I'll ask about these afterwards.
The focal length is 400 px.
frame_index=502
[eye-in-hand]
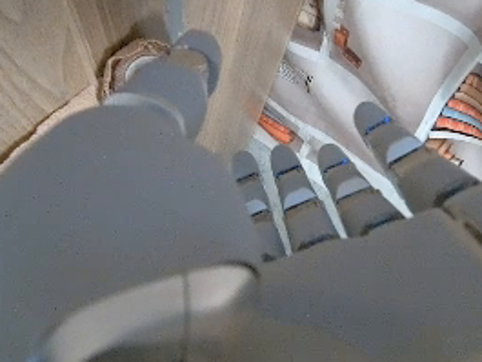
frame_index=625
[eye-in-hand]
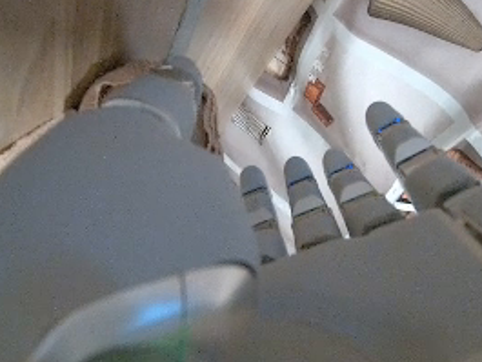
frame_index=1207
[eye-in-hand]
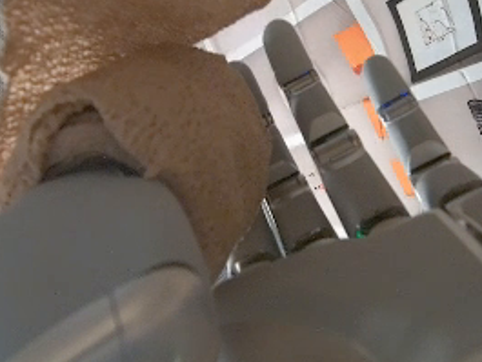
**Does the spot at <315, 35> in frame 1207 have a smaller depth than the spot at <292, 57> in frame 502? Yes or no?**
Yes.

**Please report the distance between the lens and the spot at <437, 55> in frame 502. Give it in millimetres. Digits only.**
503

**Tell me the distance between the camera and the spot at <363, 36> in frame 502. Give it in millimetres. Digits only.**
537

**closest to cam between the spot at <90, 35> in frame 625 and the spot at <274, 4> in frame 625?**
spot at <90, 35> in frame 625

